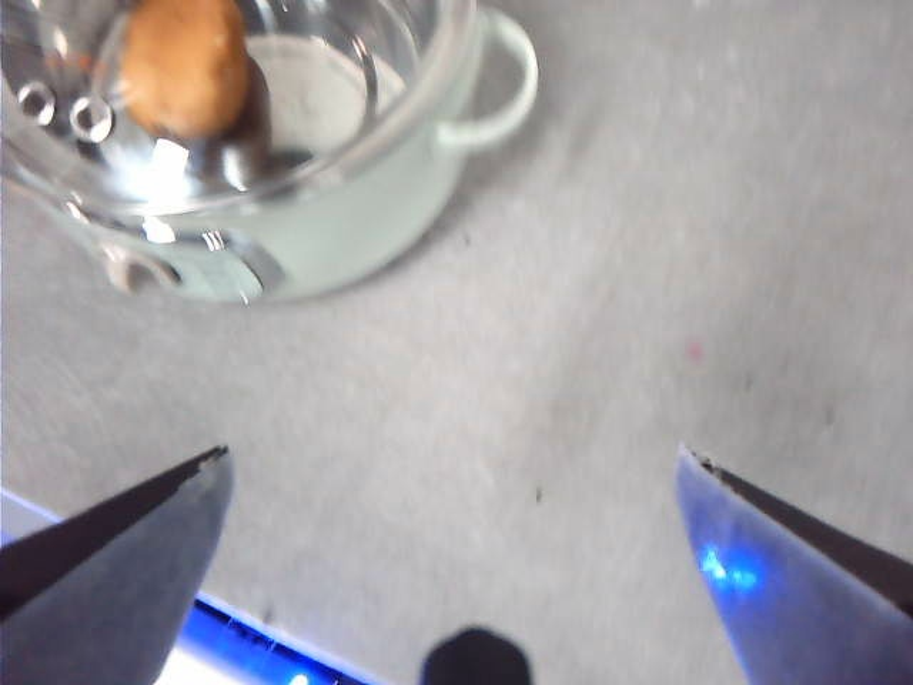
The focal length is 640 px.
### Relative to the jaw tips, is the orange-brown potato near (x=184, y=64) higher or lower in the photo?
Higher.

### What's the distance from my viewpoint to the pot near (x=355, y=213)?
0.306 m.

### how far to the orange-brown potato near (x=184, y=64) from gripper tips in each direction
Left 0.140 m, up 0.084 m and forward 0.234 m.

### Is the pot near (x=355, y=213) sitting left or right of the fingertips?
Left.

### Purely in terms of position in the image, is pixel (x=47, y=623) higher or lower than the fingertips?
Lower.

